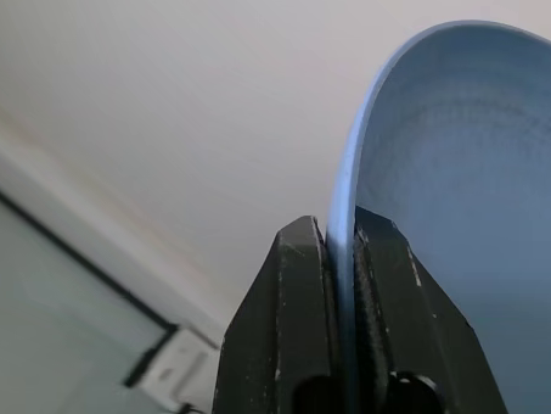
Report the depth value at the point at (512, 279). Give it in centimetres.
14.9 cm

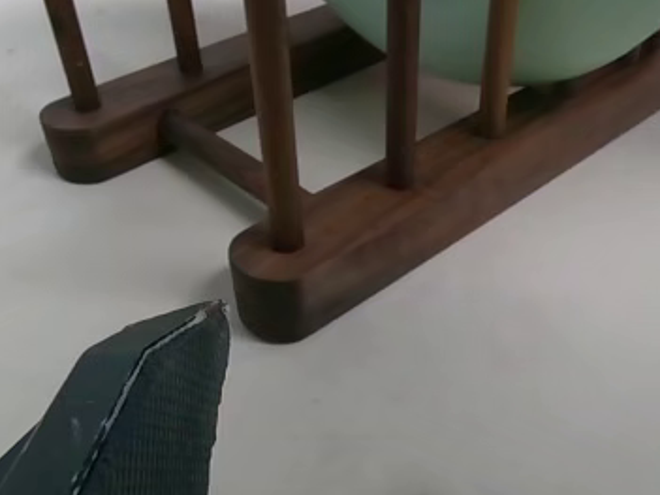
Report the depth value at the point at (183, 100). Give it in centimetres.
24.3 cm

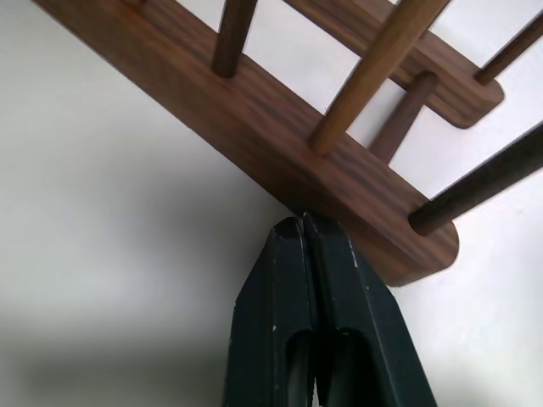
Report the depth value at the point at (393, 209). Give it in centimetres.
9.4 cm

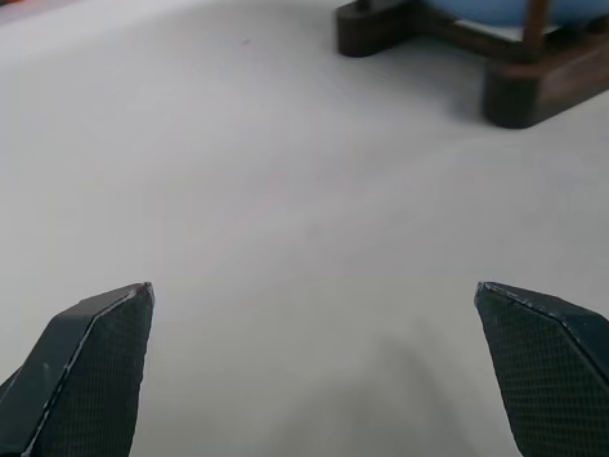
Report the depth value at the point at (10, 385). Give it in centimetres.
6.1 cm

